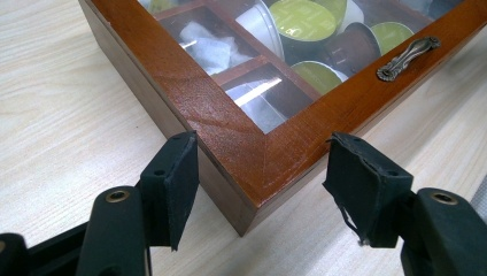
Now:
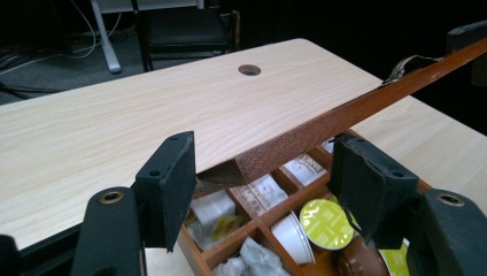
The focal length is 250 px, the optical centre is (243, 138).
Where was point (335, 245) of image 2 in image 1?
[313, 37]
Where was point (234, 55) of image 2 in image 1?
out of view
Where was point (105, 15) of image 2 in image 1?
out of view
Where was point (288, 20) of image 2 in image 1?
out of view
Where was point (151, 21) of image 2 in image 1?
out of view
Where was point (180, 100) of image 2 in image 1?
out of view
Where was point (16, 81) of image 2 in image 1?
out of view
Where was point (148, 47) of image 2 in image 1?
out of view
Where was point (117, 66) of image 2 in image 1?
out of view
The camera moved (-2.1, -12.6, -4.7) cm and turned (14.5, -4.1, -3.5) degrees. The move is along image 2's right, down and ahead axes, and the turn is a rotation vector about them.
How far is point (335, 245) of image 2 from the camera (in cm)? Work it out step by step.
Match in image 1: (313, 37)
Lens distortion: small
Without the rotation = (313, 37) rotated by (-14.5, 4.1, 3.5) degrees = (332, 108)
Disparity in y = 108 - 245 = -137 px
Pixels from centre = 108 - 138 = -30 px
Depth = (focal length * move down - pixels from centre * move ahead) / disparity = (250 * (-12.6) - (-30) * (-4.7)) / (-137) = (-3150 - 141) / (-137) = -3291 / (-137) = 24.0 cm
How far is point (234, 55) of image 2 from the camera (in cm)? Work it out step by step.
Match in image 1: out of view, so can't triangulate
Depth ≈ 58.8 cm
